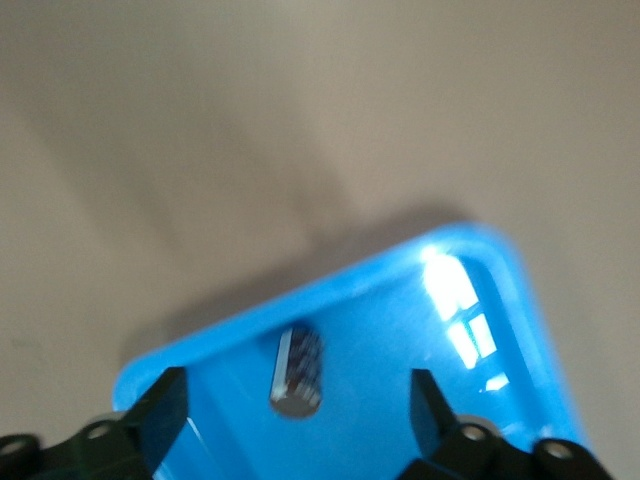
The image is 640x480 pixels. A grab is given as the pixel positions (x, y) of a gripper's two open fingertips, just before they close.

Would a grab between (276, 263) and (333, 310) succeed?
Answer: Yes

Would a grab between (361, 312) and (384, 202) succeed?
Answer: Yes

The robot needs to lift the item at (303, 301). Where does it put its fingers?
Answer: [[344, 368], [364, 232]]

